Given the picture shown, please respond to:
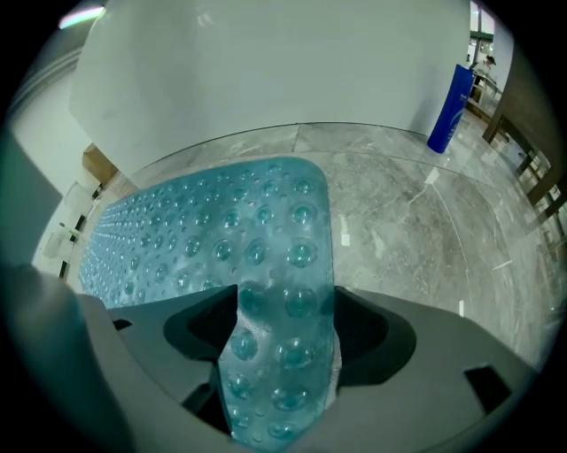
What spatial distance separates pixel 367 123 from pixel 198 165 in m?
0.379

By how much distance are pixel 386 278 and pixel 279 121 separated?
0.337 m

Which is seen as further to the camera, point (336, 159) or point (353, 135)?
point (353, 135)

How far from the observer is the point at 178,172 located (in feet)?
0.866

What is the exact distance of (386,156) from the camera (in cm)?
16.4

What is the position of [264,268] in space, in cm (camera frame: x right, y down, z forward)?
(-1.4, 3.4, 9.8)

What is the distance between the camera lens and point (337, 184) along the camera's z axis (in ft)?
0.500

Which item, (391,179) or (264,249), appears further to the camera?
(391,179)

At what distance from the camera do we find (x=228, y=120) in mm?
262

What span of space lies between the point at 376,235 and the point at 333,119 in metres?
0.264

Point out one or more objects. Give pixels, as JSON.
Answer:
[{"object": "bath mat", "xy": [222, 231]}, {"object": "blue cylinder", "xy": [449, 107]}]

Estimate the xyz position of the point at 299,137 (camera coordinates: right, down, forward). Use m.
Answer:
(0.030, -0.162, 0.223)

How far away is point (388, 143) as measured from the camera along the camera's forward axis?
180mm

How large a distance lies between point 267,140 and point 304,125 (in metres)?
0.091

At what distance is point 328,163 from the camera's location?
174mm

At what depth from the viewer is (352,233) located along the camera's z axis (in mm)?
121

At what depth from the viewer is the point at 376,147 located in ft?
0.585

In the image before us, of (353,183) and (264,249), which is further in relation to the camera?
(353,183)
